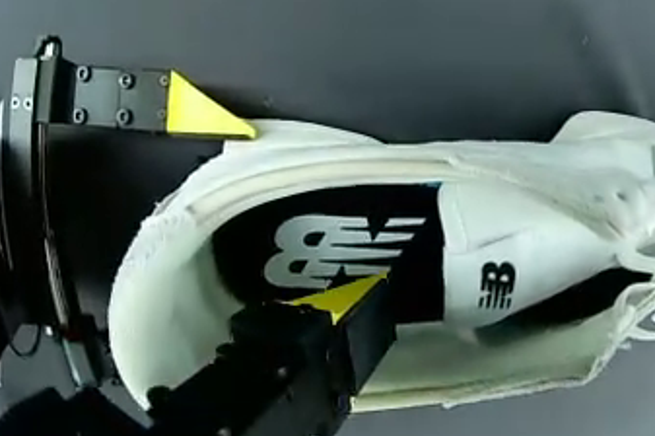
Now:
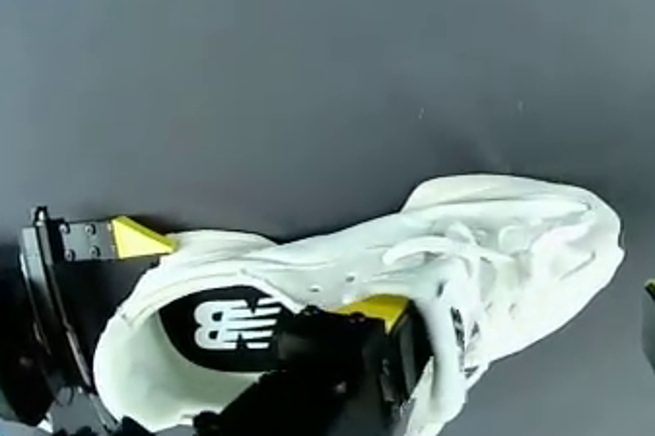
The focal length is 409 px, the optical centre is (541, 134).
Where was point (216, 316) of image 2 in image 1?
[312, 238]
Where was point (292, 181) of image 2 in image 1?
[430, 81]
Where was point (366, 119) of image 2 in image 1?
[527, 31]
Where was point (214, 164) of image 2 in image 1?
[328, 39]
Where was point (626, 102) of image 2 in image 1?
out of view
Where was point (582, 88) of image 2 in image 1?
out of view
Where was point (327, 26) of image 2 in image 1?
out of view
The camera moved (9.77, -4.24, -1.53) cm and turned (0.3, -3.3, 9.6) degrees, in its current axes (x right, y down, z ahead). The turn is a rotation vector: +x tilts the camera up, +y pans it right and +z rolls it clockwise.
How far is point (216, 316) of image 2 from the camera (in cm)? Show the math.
Same point in image 1: (312, 238)
Lens distortion: too large to triangulate
Estimated depth ≈ 14.1 cm
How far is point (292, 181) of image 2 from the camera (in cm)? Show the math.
Same point in image 1: (430, 81)
Lens distortion: too large to triangulate
Estimated depth ≈ 20.0 cm
